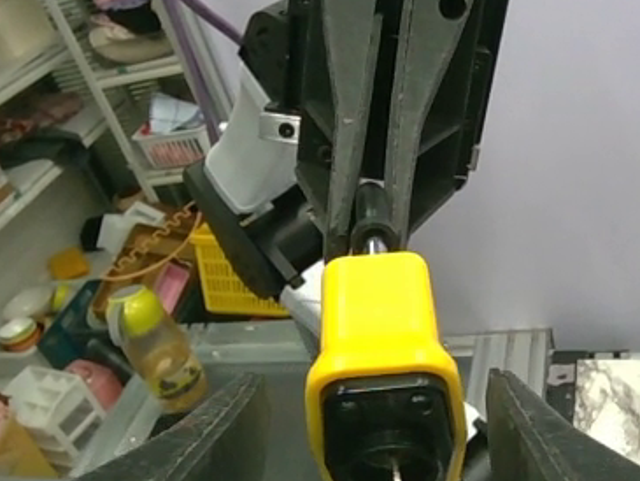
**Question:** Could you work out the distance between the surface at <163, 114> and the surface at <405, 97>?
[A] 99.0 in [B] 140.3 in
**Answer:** A

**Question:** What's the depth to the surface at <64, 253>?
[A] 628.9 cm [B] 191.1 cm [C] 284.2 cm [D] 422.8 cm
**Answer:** C

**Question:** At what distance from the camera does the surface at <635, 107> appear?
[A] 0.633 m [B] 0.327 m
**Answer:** A

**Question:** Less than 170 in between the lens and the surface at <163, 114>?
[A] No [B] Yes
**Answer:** B

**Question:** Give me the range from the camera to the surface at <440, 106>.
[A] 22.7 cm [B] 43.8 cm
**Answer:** A

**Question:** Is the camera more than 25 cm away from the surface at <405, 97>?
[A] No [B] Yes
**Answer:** A

